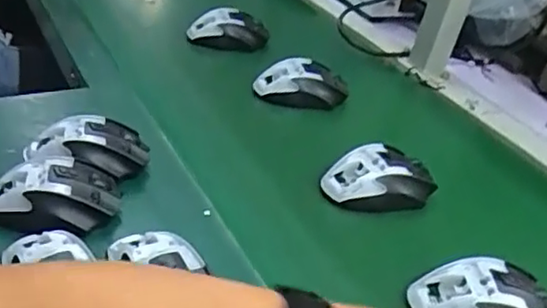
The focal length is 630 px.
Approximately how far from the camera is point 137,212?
0.568 m

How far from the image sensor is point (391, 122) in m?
0.886

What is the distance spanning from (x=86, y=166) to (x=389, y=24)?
667 mm

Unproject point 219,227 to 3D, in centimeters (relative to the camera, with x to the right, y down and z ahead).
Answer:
(-5.2, 6.9, 58.5)

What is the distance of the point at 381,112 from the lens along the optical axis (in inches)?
35.19

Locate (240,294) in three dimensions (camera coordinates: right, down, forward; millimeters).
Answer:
(-16, 65, 292)

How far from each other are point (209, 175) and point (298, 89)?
0.524ft

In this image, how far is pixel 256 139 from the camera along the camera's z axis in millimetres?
767

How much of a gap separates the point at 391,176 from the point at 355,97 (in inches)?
10.20

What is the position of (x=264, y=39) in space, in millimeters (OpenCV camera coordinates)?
(-17, -168, 934)

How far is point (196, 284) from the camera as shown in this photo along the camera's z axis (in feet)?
0.937

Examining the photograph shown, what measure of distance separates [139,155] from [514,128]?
490 millimetres

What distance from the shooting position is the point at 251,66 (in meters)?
0.978

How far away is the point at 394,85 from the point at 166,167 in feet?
1.439

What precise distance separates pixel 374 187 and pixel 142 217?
228 millimetres

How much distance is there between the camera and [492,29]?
3.433 ft

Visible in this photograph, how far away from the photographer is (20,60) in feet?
3.772

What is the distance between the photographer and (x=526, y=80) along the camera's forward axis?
3.197 feet
